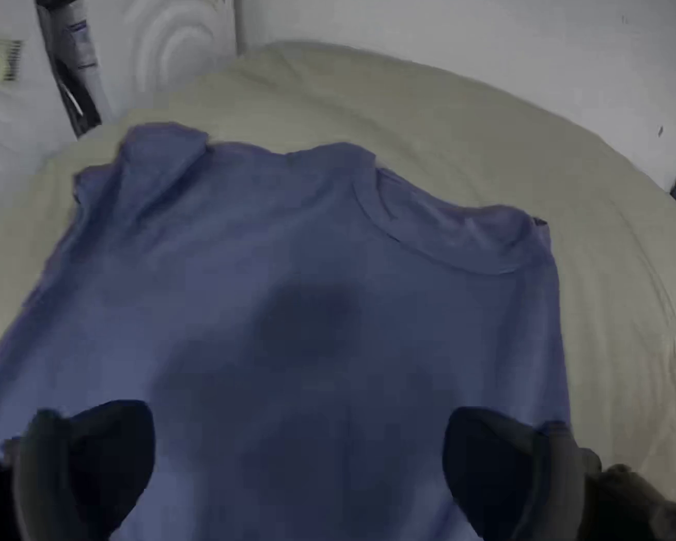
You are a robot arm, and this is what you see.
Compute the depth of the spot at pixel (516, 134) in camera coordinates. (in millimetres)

The spot at pixel (516, 134) has a depth from the camera of 474 mm.

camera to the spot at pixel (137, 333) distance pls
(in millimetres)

Measured from the camera, the spot at pixel (137, 333) is 171 mm away.

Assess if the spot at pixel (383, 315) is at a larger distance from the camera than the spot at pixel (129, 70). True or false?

False

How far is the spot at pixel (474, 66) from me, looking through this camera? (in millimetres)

The spot at pixel (474, 66) lies at roughly 727 mm from the camera.

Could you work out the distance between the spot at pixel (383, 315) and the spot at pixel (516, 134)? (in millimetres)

The actual distance between the spot at pixel (383, 315) and the spot at pixel (516, 134) is close to 517 mm.

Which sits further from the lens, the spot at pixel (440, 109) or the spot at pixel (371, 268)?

Of the spot at pixel (371, 268) and the spot at pixel (440, 109), the one farther from the camera is the spot at pixel (440, 109).

